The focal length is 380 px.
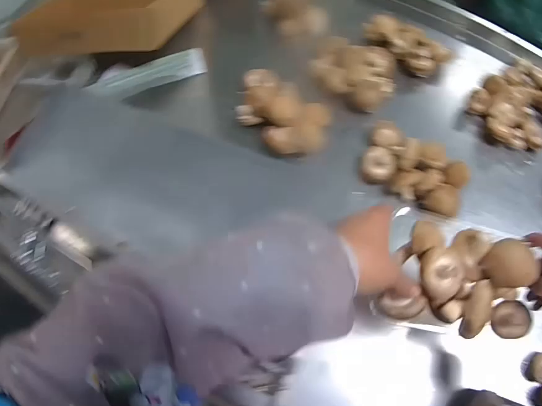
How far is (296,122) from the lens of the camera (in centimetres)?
57.9

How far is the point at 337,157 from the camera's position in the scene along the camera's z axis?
60.3cm

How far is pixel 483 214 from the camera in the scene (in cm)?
56.1

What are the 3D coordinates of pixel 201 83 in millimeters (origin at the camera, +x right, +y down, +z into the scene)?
(-136, -227, 697)

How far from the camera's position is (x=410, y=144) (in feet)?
1.831

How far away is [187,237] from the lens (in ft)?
1.326

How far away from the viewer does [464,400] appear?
1.422ft

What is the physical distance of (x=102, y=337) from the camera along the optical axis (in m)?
0.183

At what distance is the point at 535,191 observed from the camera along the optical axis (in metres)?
0.562

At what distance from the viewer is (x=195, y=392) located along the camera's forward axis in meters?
0.204
